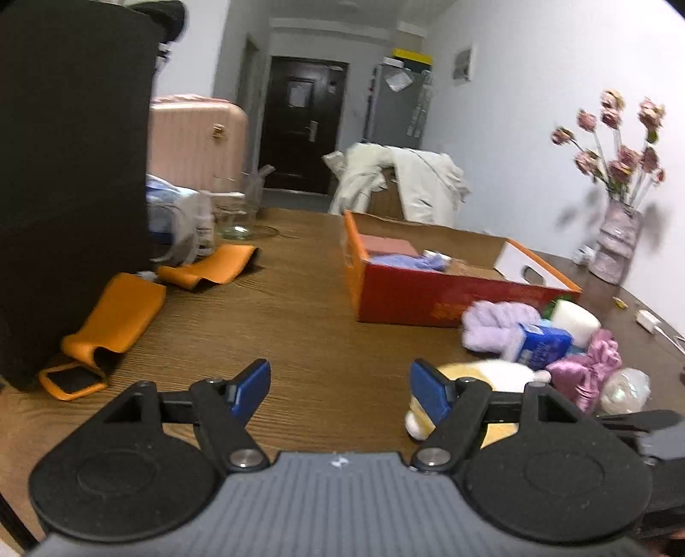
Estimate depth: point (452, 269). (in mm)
538 mm.
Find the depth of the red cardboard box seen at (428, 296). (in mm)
338 mm.
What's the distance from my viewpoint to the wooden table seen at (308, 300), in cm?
37.7 cm.
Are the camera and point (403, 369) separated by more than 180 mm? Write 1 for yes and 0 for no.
1
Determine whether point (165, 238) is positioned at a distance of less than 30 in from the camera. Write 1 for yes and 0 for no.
1
